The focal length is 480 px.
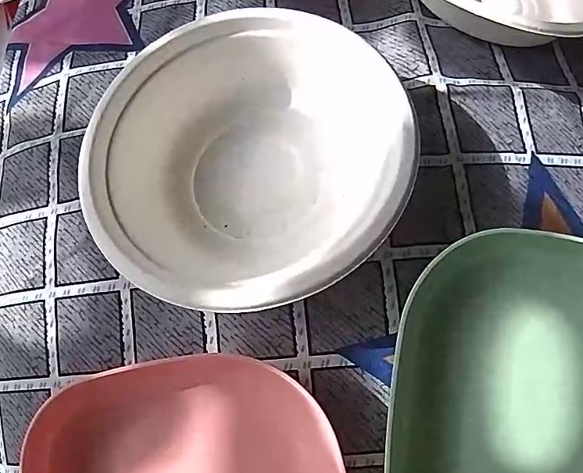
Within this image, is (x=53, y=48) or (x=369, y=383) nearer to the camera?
(x=369, y=383)

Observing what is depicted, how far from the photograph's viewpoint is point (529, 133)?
22.0 cm

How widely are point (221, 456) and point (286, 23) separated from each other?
7.67 inches

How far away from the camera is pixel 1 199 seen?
0.241 m

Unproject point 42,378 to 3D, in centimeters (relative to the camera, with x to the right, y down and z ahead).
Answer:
(-12.7, 6.6, 21.1)

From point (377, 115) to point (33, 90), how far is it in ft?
0.685

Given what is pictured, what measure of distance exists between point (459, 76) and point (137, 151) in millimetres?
164

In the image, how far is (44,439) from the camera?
18.2cm

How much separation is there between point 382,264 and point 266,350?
64mm

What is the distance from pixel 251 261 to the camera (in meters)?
0.208

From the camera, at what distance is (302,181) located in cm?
22.4

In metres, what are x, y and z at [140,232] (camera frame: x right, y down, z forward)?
(-0.063, -0.003, 0.195)

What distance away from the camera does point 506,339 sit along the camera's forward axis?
0.630 ft

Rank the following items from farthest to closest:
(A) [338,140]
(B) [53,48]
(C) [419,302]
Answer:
1. (B) [53,48]
2. (A) [338,140]
3. (C) [419,302]

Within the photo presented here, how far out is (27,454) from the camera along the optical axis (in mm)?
176

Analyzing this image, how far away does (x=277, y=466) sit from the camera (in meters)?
0.188

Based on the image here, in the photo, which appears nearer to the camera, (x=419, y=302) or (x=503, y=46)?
(x=419, y=302)

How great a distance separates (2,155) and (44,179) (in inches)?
1.73

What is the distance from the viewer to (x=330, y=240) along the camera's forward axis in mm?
178

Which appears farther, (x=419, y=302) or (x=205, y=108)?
(x=205, y=108)

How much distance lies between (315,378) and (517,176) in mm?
137

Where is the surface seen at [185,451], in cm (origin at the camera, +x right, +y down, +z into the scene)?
(-4.8, 9.4, 19.4)

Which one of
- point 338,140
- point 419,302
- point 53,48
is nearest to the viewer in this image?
point 419,302
